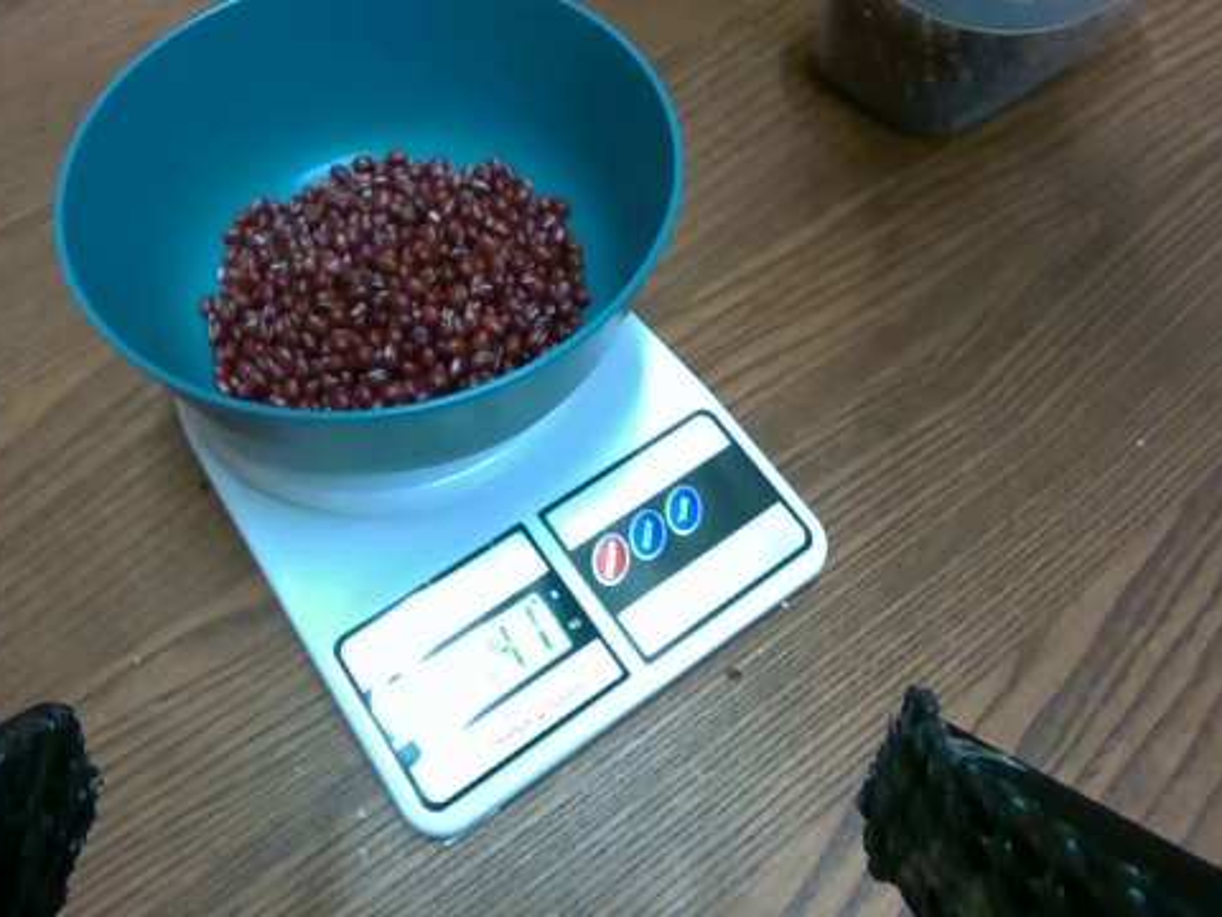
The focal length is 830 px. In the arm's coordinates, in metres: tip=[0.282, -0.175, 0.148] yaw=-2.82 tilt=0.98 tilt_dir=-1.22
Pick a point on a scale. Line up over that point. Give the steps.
Scale: pixel (507, 584)
Going straight down, the gripper lands at: (515, 863)
Gap right in the picture ~ -0.003 m
Gap up in the picture ~ 0.075 m
Picture right, in the arm's axes = (cos(yaw), sin(yaw)) = (cos(-2.82), sin(-2.82)) = (-0.949, -0.316)
Picture up, in the arm's axes = (-sin(yaw), cos(yaw)) = (0.316, -0.949)
Move = gap right * picture right + gap up * picture up = -0.003 * (-0.949, -0.316) + 0.075 * (0.316, -0.949) = (0.027, -0.070) m
Target = tip + move = (0.282, -0.175) + (0.027, -0.070) = (0.309, -0.245) m
Length of the move = sqrt(0.027**2 + (-0.070)**2) = 0.075 m
Already lined up (within 0.02 m)? 0.075 >= 0.02, so no
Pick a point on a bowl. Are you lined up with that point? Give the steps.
Bowl: pixel (294, 85)
Going straight down, the gripper lands at: (515, 863)
Gap right in the picture ~ -0.073 m
Gap up in the picture ~ 0.229 m
Picture right, in the arm's axes = (cos(yaw), sin(yaw)) = (cos(-2.82), sin(-2.82)) = (-0.949, -0.316)
Picture up, in the arm's axes = (-sin(yaw), cos(yaw)) = (0.316, -0.949)
Move = gap right * picture right + gap up * picture up = -0.073 * (-0.949, -0.316) + 0.229 * (0.316, -0.949) = (0.142, -0.194) m
Target = tip + move = (0.282, -0.175) + (0.142, -0.194) = (0.424, -0.369) m
Length of the move = sqrt(0.142**2 + (-0.194)**2) = 0.240 m
Lined up (within 0.02 m)? 0.240 >= 0.02, so no
